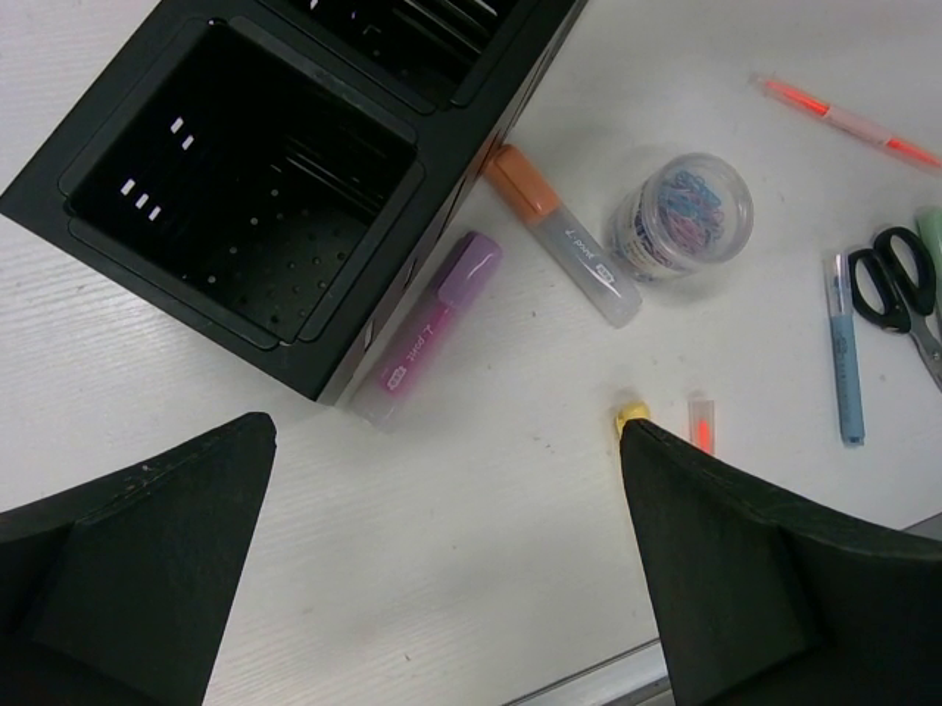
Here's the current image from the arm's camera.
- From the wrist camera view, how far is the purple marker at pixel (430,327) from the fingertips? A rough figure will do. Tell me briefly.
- Roughly 152 millimetres.
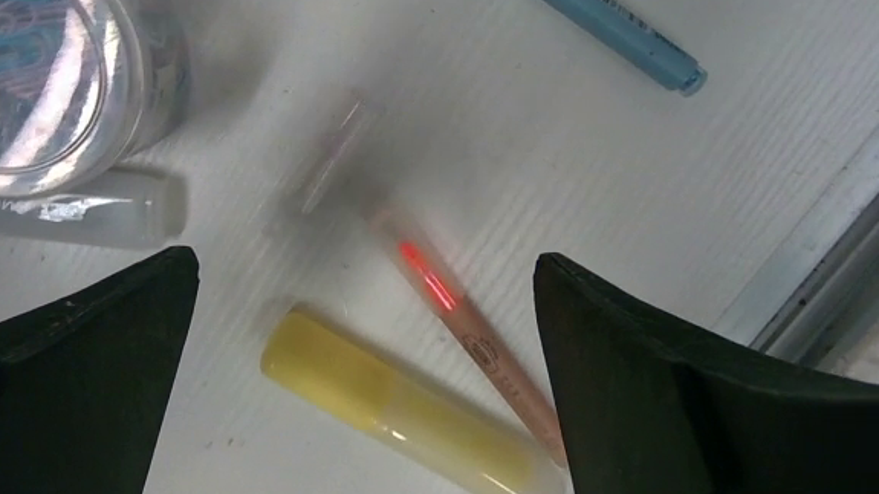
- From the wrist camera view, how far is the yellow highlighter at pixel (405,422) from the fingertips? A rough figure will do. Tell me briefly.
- Roughly 74 millimetres.
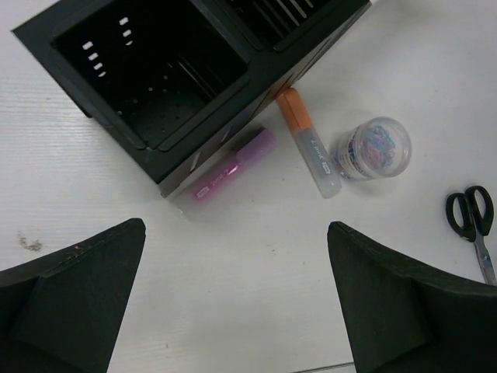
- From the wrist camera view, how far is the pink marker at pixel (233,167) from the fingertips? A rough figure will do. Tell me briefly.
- Roughly 144 millimetres.
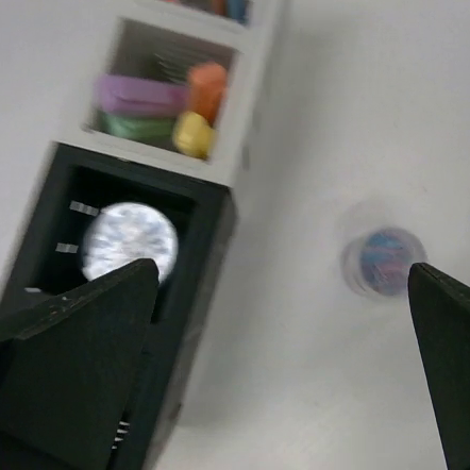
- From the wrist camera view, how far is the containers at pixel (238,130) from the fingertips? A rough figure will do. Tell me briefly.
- Roughly 132 millimetres.
